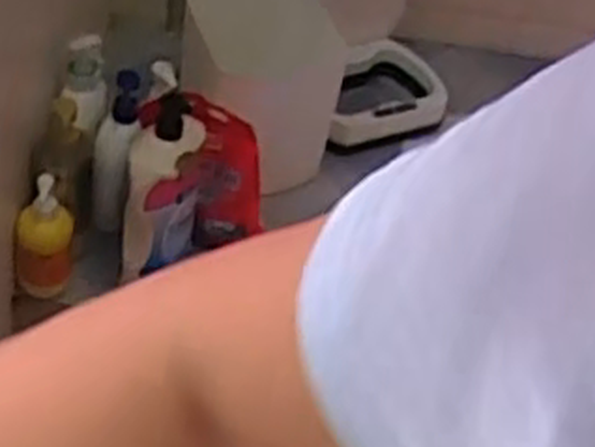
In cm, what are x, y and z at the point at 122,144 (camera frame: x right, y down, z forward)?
(-25.3, -11.3, 150.3)

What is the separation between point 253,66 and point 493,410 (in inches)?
61.29

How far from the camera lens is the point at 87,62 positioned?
150.4 centimetres

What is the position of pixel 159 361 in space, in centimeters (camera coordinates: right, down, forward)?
(-4.1, 4.1, 31.7)

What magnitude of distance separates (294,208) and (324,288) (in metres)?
1.429

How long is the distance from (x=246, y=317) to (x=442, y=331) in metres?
0.096

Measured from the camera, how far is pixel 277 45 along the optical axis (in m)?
1.746

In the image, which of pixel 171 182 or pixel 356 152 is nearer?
pixel 171 182

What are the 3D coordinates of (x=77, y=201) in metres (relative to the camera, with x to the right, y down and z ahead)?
(-0.311, -0.031, 1.471)

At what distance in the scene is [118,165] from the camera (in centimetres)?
151.5

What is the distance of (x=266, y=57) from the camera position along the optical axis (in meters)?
1.750

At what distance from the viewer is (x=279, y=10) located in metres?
1.705

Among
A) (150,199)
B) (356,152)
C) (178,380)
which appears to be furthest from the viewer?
(356,152)

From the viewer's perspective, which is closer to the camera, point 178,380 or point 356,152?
point 178,380

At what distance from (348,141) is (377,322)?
1.479 meters

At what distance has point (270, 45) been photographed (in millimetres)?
1741

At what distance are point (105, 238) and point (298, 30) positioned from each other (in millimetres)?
512

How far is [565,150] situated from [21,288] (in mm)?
1301

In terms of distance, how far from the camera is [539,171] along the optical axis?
21.8 centimetres

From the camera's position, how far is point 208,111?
1.356 m

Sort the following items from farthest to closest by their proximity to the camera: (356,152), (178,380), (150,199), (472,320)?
1. (356,152)
2. (150,199)
3. (178,380)
4. (472,320)

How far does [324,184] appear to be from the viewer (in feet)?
5.537
